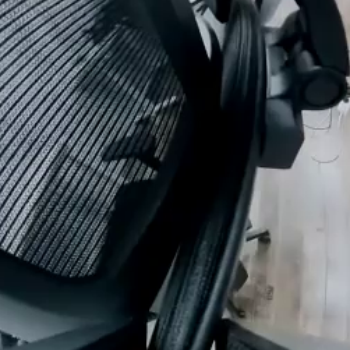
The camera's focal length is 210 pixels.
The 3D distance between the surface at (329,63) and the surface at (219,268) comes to 10.9 inches.
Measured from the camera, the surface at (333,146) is 34.1 inches away.
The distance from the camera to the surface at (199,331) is 3.2 inches.
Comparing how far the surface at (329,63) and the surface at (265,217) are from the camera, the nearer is the surface at (329,63).
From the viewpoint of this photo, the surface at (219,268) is 3.6 inches away.
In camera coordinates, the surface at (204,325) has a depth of 3.2 inches.
